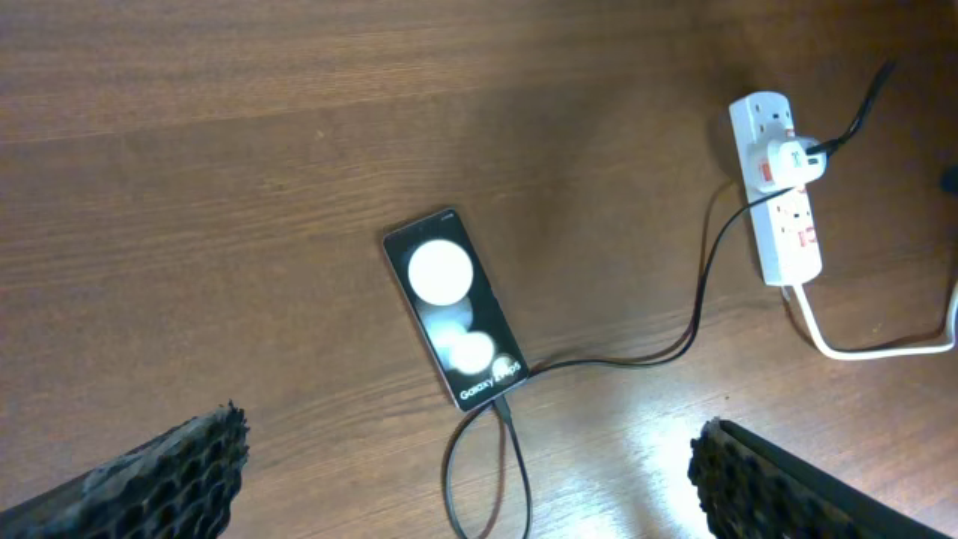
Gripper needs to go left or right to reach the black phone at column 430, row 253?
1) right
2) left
2)
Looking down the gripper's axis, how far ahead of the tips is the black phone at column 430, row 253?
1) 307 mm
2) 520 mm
1)
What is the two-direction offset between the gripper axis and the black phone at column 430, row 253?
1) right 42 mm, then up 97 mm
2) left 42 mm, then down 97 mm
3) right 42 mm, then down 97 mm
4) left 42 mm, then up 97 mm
2)
